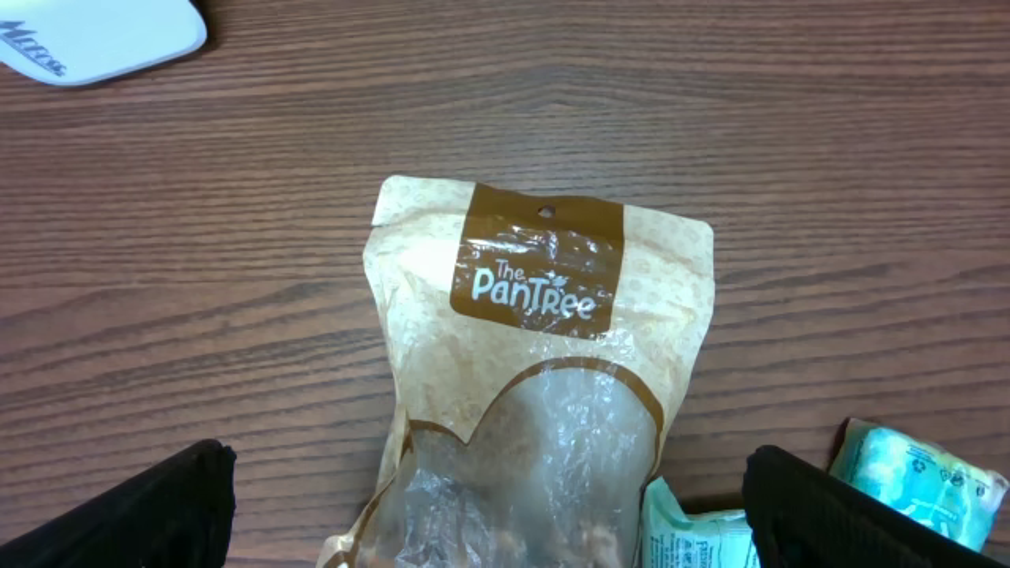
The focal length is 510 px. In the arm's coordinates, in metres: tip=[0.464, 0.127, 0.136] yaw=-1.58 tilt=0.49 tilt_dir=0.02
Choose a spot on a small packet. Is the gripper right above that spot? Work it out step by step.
Small packet: pixel (927, 483)
Where the gripper would land: (506, 385)
Error right in the image: about 0.163 m
Error up in the image: about -0.036 m
Image right, in the arm's axes = (cos(yaw), sin(yaw)) = (cos(-1.58), sin(-1.58)) = (-0.009, -1.000)
Image up, in the arm's axes = (-sin(yaw), cos(yaw)) = (1.000, -0.009)
Move = error right * image right + error up * image up = 0.163 * (-0.009, -1.000) + (-0.036) * (1.000, -0.009) = (-0.037, -0.163) m
Target = tip + move = (0.464, 0.127) + (-0.037, -0.163) = (0.427, -0.036) m
Distance to move = sqrt((-0.037)^2 + (-0.163)^2) = 0.167 m
Lined up (within 0.02 m)? 0.167 >= 0.02, so no
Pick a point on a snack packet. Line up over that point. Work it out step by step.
Snack packet: pixel (545, 292)
Where the gripper would land: (506, 385)
Error right in the image: about 0.017 m
Error up in the image: about 0.038 m
Image right, in the arm's axes = (cos(yaw), sin(yaw)) = (cos(-1.58), sin(-1.58)) = (-0.009, -1.000)
Image up, in the arm's axes = (-sin(yaw), cos(yaw)) = (1.000, -0.009)
Move = error right * image right + error up * image up = 0.017 * (-0.009, -1.000) + 0.038 * (1.000, -0.009) = (0.038, -0.017) m
Target = tip + move = (0.464, 0.127) + (0.038, -0.017) = (0.502, 0.110) m
Distance to move = sqrt(0.038^2 + (-0.017)^2) = 0.042 m
Lined up to begin with (within 0.02 m)? 0.042 >= 0.02, so no
